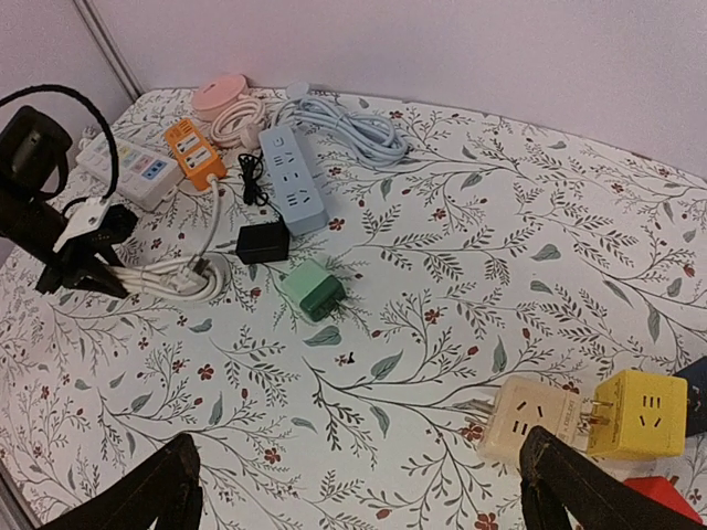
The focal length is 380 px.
Q1. Starting at the middle of the photo, does the path to the plug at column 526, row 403 head towards or away from the right border?
A1. towards

Q2. Would moving the plug leftward in the camera view bring it horizontally closer to the black adapter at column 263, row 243?
A2. yes

Q3. Switching sharp focus from the black adapter to the plug, should the focus distance move farther or nearer?
A3. nearer

Q4. Suppose we store range-from-camera for the plug and the black adapter. Which gets the maximum of the two ranges, the black adapter or the plug?
A4. the black adapter

